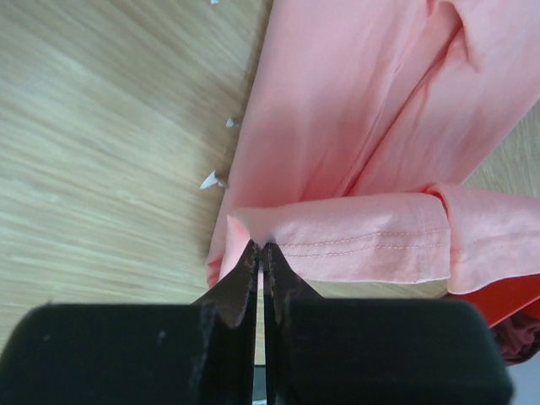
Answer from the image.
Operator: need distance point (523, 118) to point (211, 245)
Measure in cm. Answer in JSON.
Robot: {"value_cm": 29.2}
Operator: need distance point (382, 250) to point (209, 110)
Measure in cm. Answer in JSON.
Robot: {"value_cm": 11.3}
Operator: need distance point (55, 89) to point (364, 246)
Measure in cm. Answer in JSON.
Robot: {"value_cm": 15.5}
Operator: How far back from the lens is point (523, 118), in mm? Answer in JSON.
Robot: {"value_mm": 291}
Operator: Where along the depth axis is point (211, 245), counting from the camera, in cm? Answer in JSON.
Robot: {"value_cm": 24.4}
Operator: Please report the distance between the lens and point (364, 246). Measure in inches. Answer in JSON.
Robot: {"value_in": 6.3}
